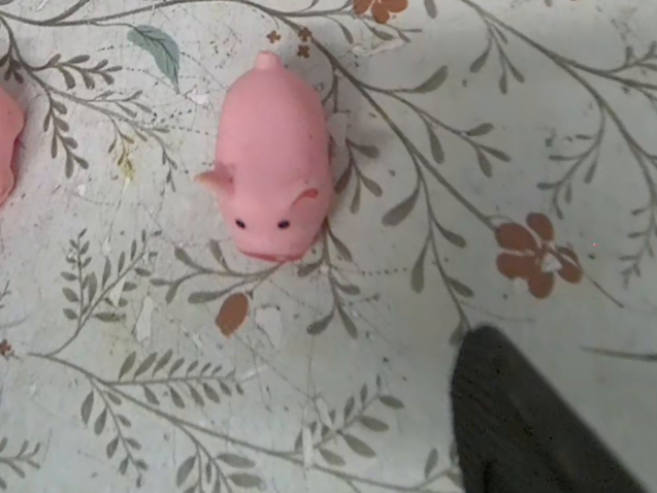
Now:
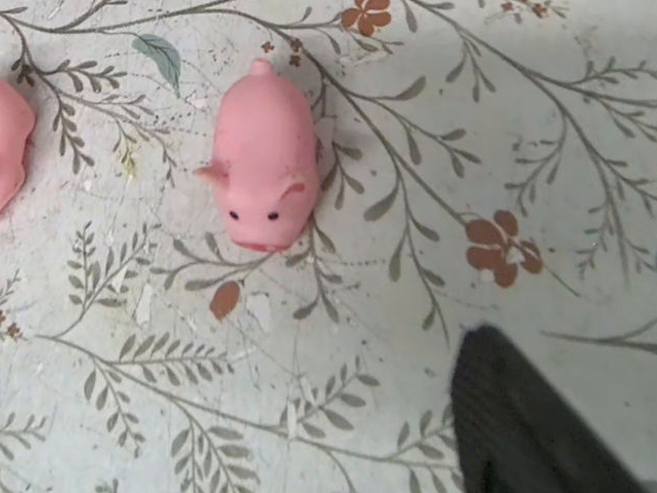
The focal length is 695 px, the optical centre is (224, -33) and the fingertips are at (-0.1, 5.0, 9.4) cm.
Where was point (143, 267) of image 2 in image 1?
[143, 278]
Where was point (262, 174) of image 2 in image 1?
[270, 178]
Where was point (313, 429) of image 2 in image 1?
[331, 456]
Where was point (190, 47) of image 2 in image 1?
[189, 39]
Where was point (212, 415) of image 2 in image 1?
[221, 440]
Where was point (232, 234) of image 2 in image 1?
[239, 243]
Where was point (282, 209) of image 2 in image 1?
[293, 217]
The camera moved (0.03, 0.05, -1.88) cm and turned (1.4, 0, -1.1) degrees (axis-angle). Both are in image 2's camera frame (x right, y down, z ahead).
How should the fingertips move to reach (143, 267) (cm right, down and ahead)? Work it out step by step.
Match in image 1: (143, 278)
Lens distortion: small
Without the rotation = (143, 278) rotated by (-1.4, 0, 1.1) degrees = (136, 297)
Disparity in y = 297 - 267 = 30 px
Pixels from centre = 297 - (-33) = 330 px
Depth = (focal length × move down - pixels from centre × move ahead) / disparity = (695 × 0.05 - 330 × (-1.88)) / 30 = (34.75 - (-620.4)) / 30 = 655.15 / 30 = 21.8 cm
Right of the camera ≈ -2.5 cm
Down from the camera ≈ 8.8 cm
Offset = (right, down, depth) - fingertips = (-2.5, 8.8, 21.8) - (-0.1, 5.0, 9.4) = (-2.4, 3.8, 12.4) cm
If I closed now, would that point be between the fingertips? no
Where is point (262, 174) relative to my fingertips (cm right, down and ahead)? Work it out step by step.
Match in image 1: (270, 178)
Lens distortion: small
Without the rotation = (270, 178) rotated by (-1.4, 0, 1.1) degrees = (266, 198)
Disparity in y = 198 - 174 = 24 px
Pixels from centre = 198 - (-33) = 231 px
Depth = (focal length × move down - pixels from centre × move ahead) / disparity = (695 × 0.05 - 231 × (-1.88)) / 24 = (34.75 - (-434.28)) / 24 = 469.03 / 24 = 19.5 cm
Right of the camera ≈ 1.1 cm
Down from the camera ≈ 5.5 cm
Offset = (right, down, depth) - fingertips = (1.1, 5.5, 19.5) - (-0.1, 5.0, 9.4) = (1.2, 0.5, 10.1) cm
If I closed now, would that point be between the fingertips? no
